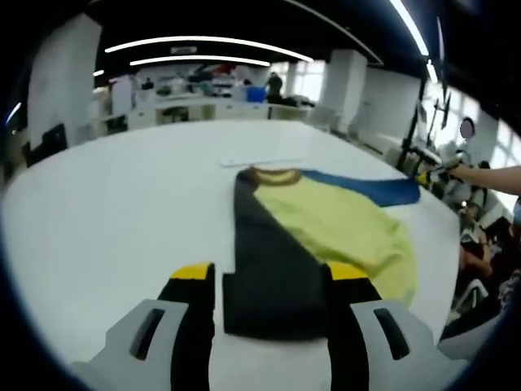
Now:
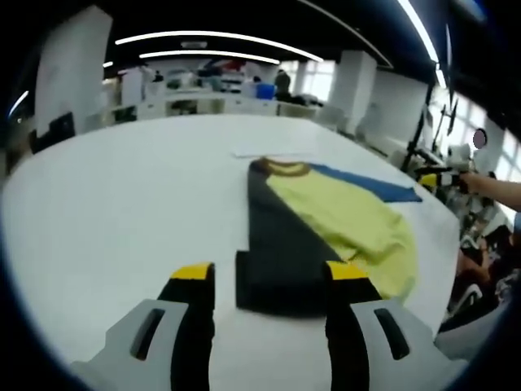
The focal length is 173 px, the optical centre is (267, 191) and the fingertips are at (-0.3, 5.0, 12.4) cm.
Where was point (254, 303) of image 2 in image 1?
[242, 328]
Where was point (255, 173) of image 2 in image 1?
[242, 185]
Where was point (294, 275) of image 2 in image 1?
[281, 300]
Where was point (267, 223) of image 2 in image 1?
[254, 241]
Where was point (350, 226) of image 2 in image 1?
[344, 238]
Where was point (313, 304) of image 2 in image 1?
[303, 328]
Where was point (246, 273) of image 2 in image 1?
[232, 296]
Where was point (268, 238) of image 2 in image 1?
[255, 258]
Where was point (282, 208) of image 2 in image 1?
[270, 222]
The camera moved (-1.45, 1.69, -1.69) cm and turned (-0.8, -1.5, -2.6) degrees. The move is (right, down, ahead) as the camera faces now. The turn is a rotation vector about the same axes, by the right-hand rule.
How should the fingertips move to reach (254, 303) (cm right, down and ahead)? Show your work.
Match in image 1: (242, 328)
Lens distortion: too large to triangulate
Estimated depth: about 14.7 cm
Right of the camera: about -1.3 cm
Down from the camera: about 11.2 cm
Offset = (right, down, depth) - fingertips = (-1.3, 11.2, 14.7) - (-0.3, 5.0, 12.4) = (-1.0, 6.2, 2.3) cm
Would the fingertips close on that exact spot? no
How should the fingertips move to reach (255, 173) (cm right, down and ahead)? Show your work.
Match in image 1: (242, 185)
Lens distortion: small
Corrected for the turn = (242, 185) rotated by (0.8, 1.5, 2.6) degrees = (247, 182)
Shift in y = 182 - 173 = 9 px, too small to triangulate
Estimated depth: about 34.2 cm
Right of the camera = (x - centre x) * depth / focal length = (255 - 267) * 34.2 / 173 = -2.4 cm
Down from the camera = (y - centre y) * depth / focal length = (173 - 191) * 34.2 / 173 = -3.6 cm
Offset = (right, down, depth) - fingertips = (-2.4, -3.6, 34.2) - (-0.3, 5.0, 12.4) = (-2.1, -8.6, 21.8) cm
Would the fingertips close on that exact spot? no
